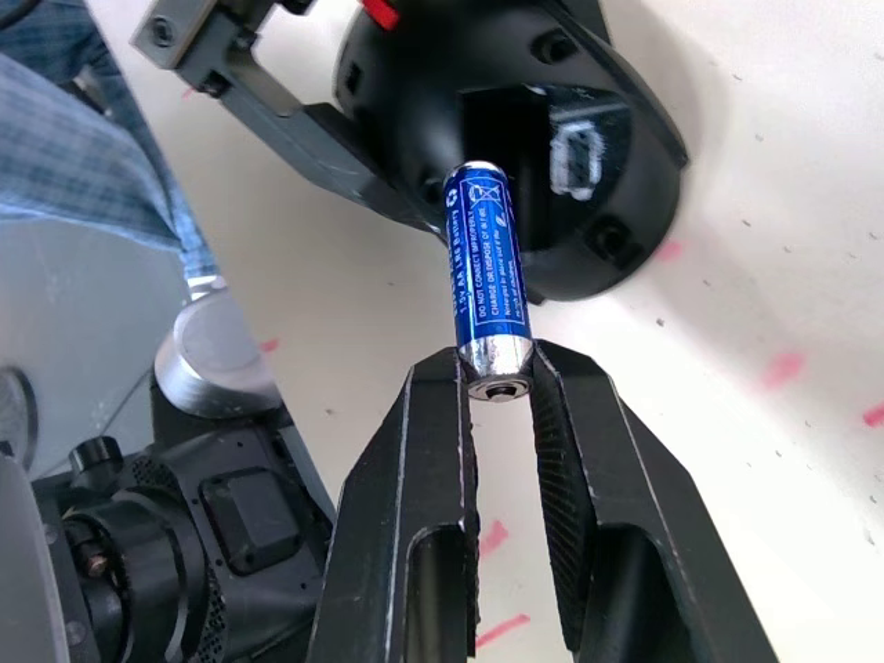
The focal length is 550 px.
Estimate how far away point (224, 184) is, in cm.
20.2
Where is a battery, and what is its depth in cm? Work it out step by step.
Position in the image: (486, 264)
Endpoints: (452, 285), (522, 276)
Size in the image = √((522 - 452)² + (285 - 276)²) = 71 px
Physical size ≈ 1.3 cm
Distance from the camera = focal length × physical size / size in the image = 550 × 1.3 / 71 = 10.1 cm
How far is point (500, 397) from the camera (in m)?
0.099
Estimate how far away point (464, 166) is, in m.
0.115
